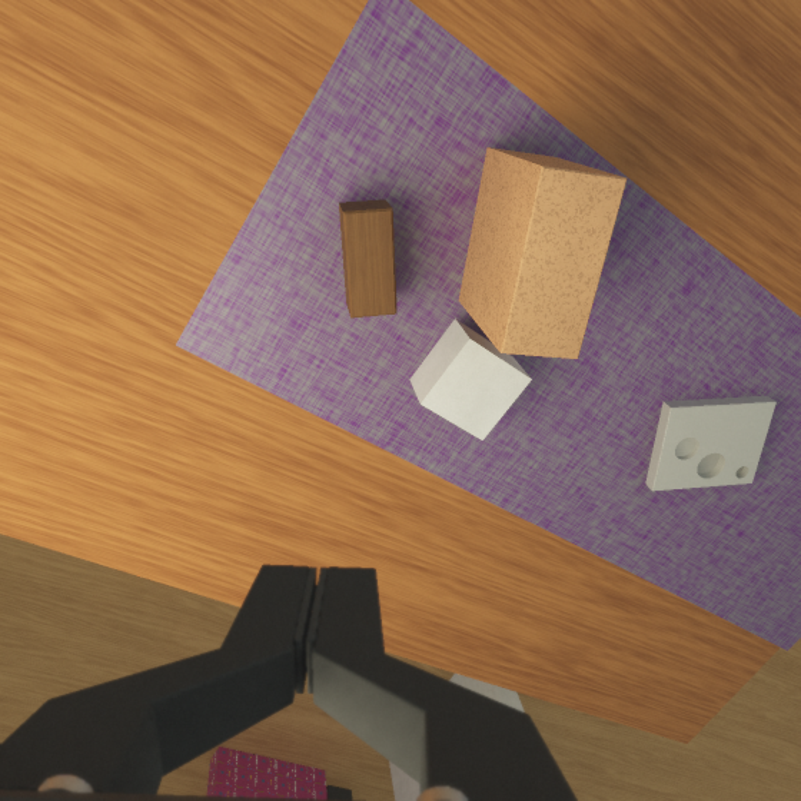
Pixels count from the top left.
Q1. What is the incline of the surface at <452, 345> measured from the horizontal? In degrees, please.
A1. 90

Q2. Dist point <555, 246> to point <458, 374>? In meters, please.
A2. 0.11

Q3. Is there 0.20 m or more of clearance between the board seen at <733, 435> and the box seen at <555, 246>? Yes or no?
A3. no

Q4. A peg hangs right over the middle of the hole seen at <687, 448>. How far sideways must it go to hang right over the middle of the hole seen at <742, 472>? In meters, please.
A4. 0.06

